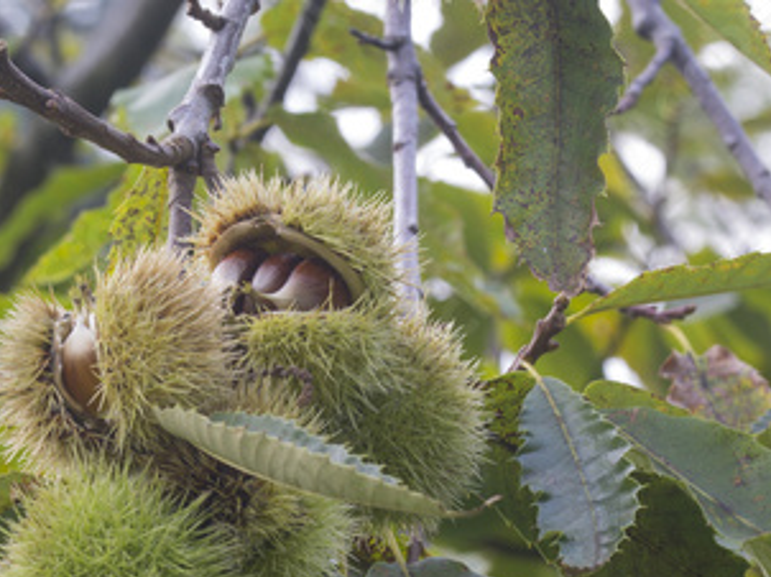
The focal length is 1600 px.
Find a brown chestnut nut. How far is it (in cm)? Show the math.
Position in the image: (77, 366)
Endpoints: (75, 317), (82, 412)
Span in the image = √((82 - 75)² + (412 - 317)²) = 95 px
Physical span ≈ 2.2 cm
Depth = focal length × physical span / span in the image = 1600 × 2.2 / 95 = 37.1 cm
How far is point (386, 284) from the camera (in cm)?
40.4
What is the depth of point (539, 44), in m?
0.42
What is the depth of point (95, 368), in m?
0.37
